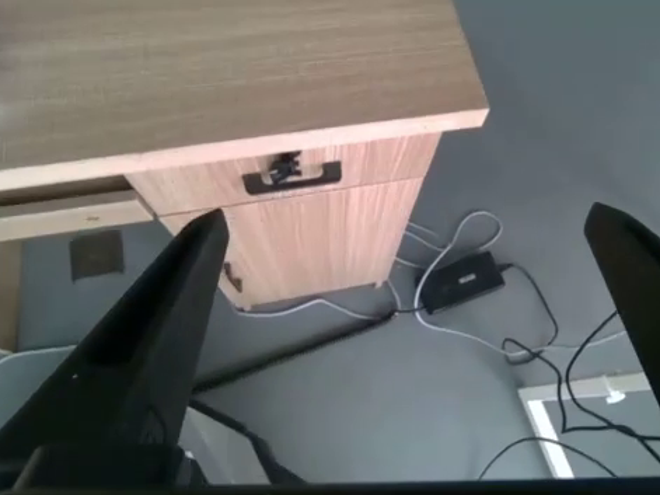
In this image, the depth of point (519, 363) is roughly 1027 mm.
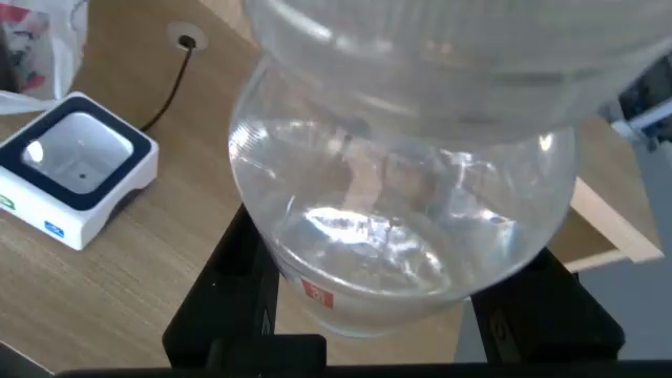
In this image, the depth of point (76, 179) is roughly 297 mm.
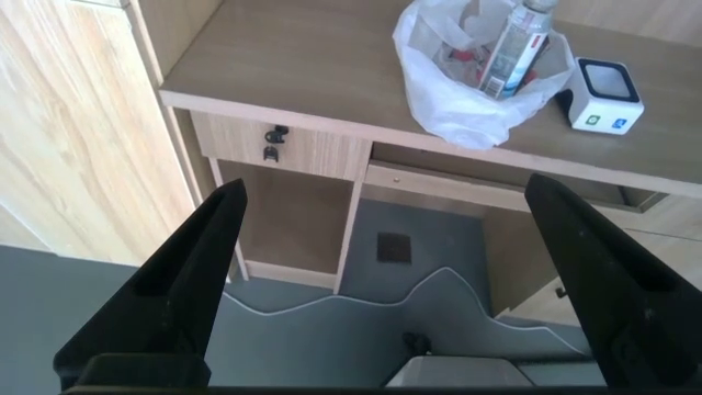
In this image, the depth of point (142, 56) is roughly 503 mm.
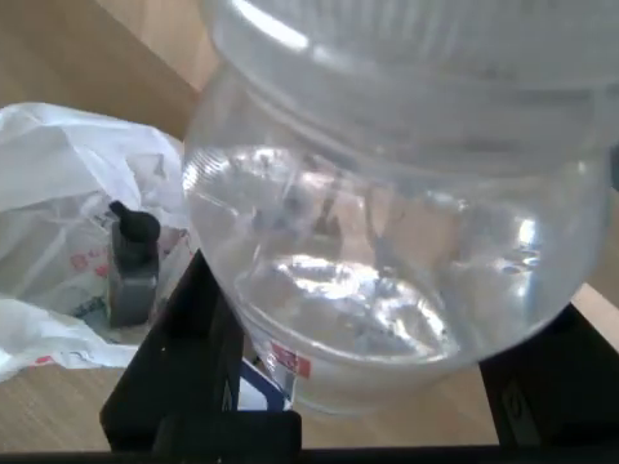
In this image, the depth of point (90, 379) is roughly 379 mm.
